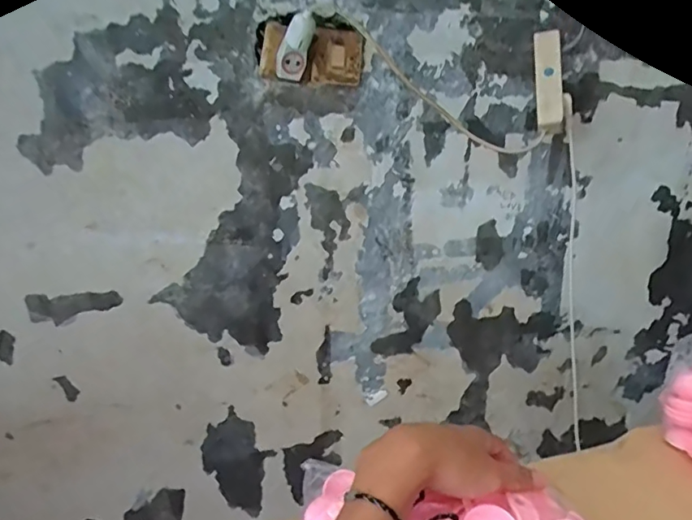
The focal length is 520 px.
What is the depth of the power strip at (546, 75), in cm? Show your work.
Opposite edges: (546, 30), (551, 133)
True size ~ 16.5 cm
Size in the image = sqrt((551 - 546)**2 + (133 - 30)**2) = 103 px
Distance from the camera = focal length * true size / size in the image = 520 * 16.5 / 103 = 83.3 cm
